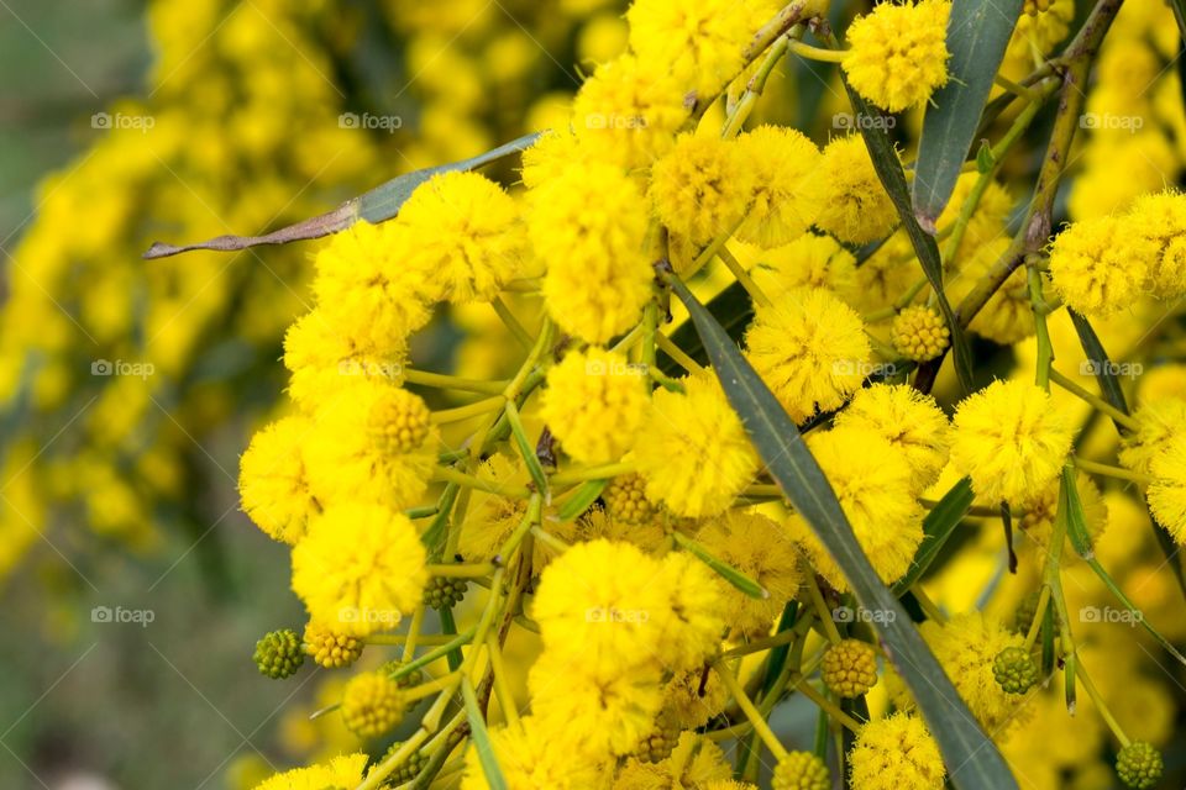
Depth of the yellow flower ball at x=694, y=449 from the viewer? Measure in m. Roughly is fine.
~0.17 m
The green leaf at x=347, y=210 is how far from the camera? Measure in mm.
~200 mm
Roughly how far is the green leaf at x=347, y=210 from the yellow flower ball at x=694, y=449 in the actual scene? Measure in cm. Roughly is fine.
~5 cm
